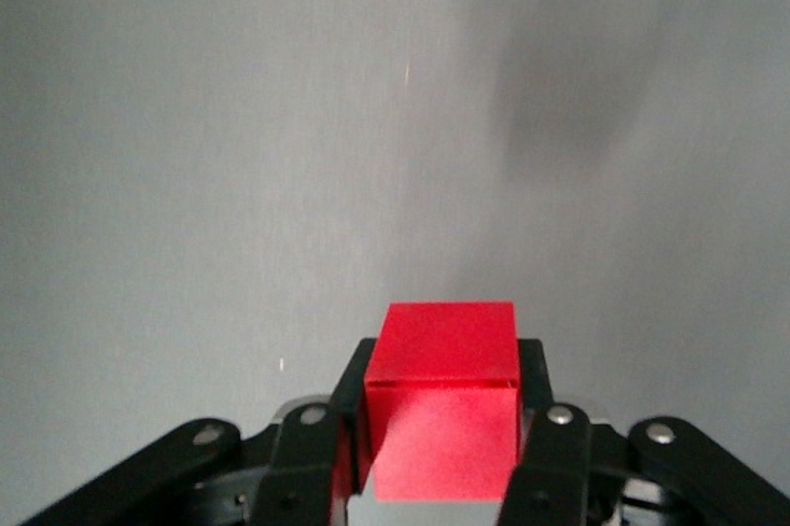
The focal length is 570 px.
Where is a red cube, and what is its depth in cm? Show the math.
Location: (442, 392)
Edge pixels: (440, 302), (440, 501)
Span in the image = 501 - 302 = 199 px
Actual span: about 4.9 cm
Depth = focal length * actual span / span in the image = 570 * 4.9 / 199 = 14.0 cm
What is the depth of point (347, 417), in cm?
12.3
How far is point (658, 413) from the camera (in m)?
0.269
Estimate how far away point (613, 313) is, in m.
0.251
